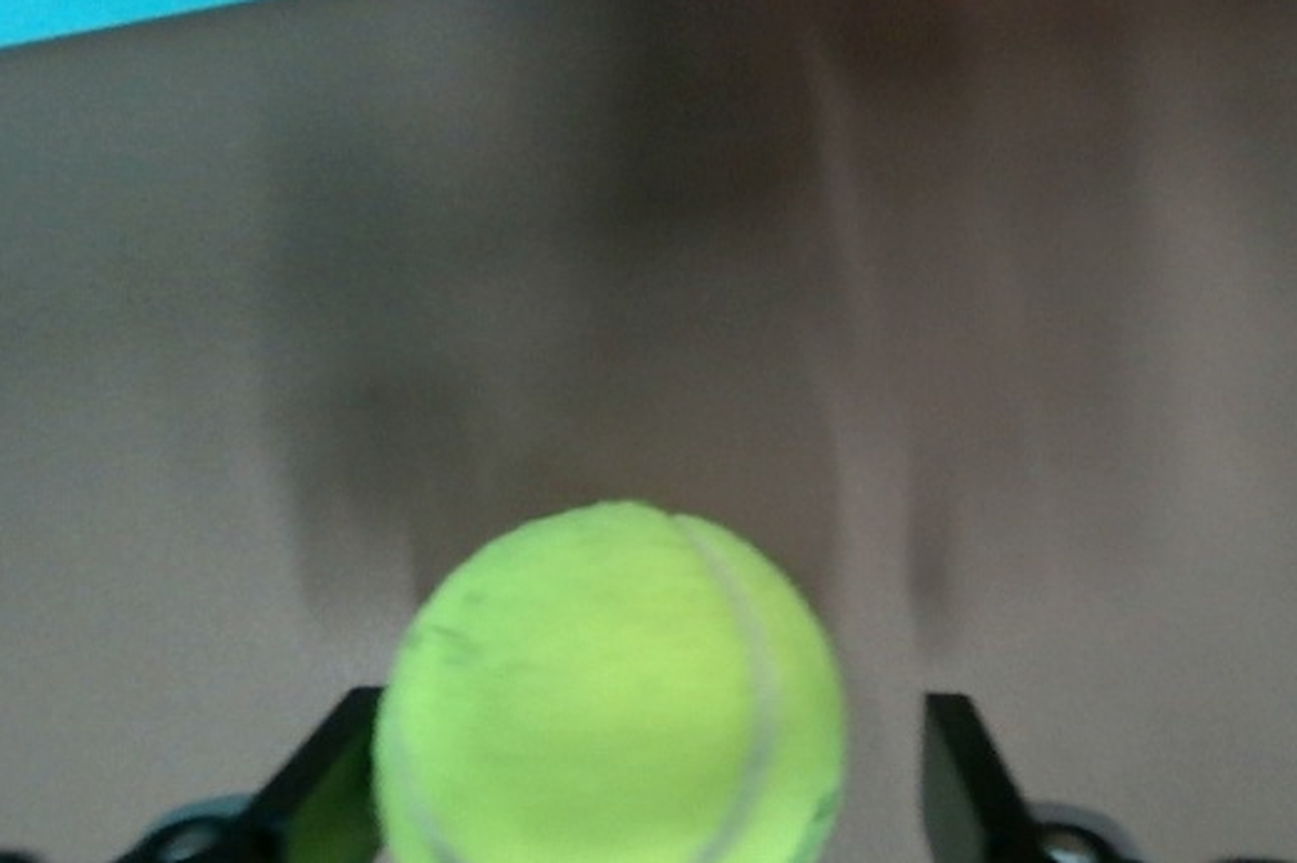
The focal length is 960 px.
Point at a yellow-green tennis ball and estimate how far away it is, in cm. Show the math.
Pixel: (608, 732)
Edges: (378, 732), (841, 732)
Span in pixels = 841 - 378 = 463 px
True span ≈ 6.1 cm
Depth = focal length * true span / span in pixels = 960 * 6.1 / 463 = 12.6 cm
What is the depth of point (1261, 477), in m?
0.18
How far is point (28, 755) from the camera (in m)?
0.17
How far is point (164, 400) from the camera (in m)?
0.16
